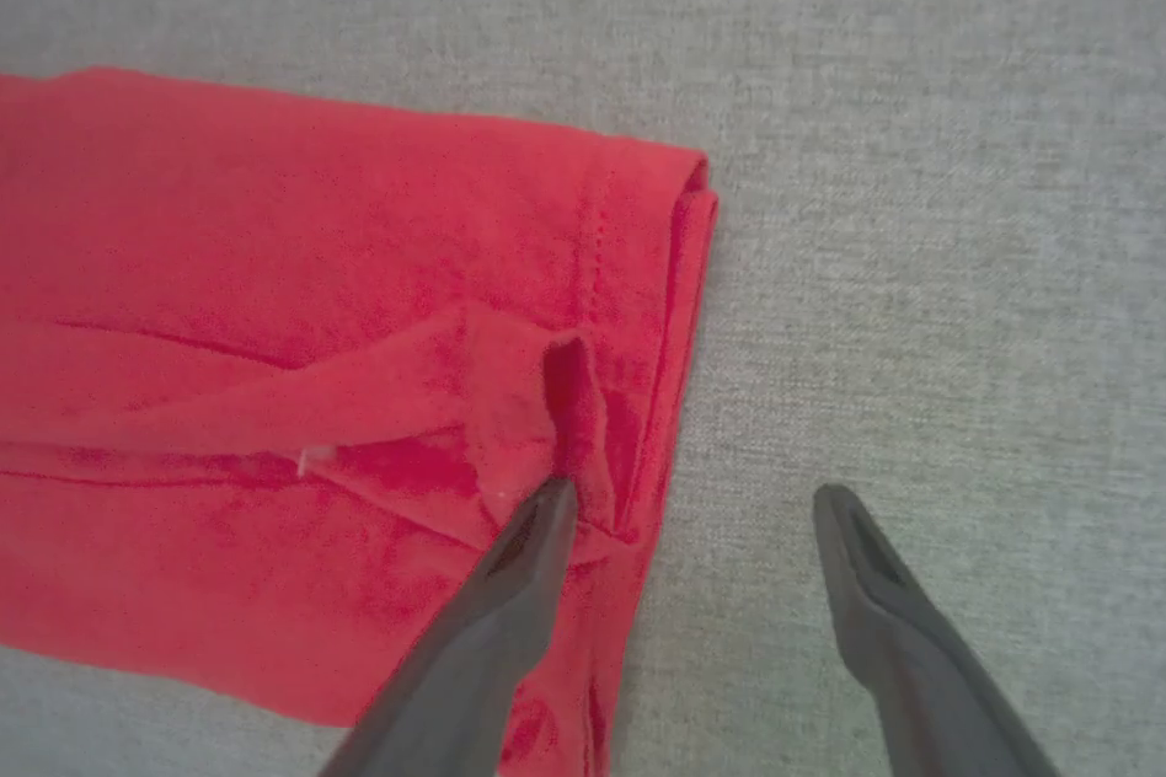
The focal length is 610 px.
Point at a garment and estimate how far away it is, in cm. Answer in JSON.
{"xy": [251, 306], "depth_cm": 12.0}
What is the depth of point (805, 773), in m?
0.116
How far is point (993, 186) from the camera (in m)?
0.103
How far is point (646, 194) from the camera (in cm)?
10.0
